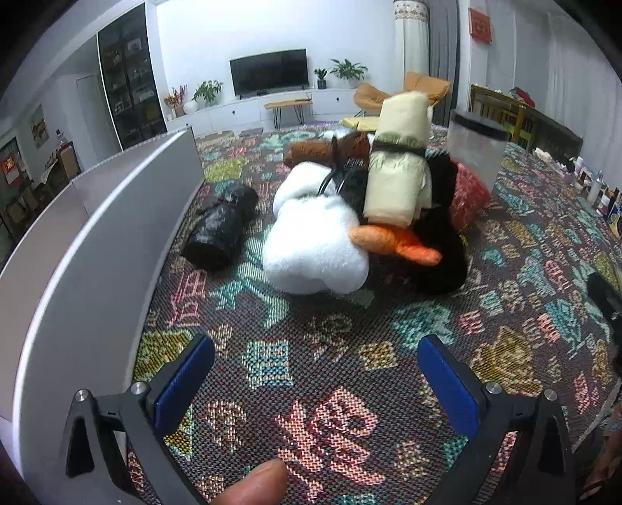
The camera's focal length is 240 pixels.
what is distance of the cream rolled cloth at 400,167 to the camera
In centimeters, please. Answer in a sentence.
Measured from the camera, the cream rolled cloth at 400,167 is 15.6 centimeters away.
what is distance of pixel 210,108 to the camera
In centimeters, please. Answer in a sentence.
Measured from the camera, pixel 210,108 is 223.0 centimeters away.
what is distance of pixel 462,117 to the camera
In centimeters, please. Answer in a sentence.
Measured from the camera, pixel 462,117 is 21.5 centimeters away.
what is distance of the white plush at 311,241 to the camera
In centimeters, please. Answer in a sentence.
Measured from the camera, the white plush at 311,241 is 15.1 centimeters away.
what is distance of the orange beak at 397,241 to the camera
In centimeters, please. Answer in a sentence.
Measured from the camera, the orange beak at 397,241 is 16.4 centimeters away.
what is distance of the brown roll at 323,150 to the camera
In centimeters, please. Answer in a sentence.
Measured from the camera, the brown roll at 323,150 is 26.8 centimeters away.
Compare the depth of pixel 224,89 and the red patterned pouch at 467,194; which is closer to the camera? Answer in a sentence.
From the camera's viewpoint, the closer of pixel 224,89 and the red patterned pouch at 467,194 is the red patterned pouch at 467,194.
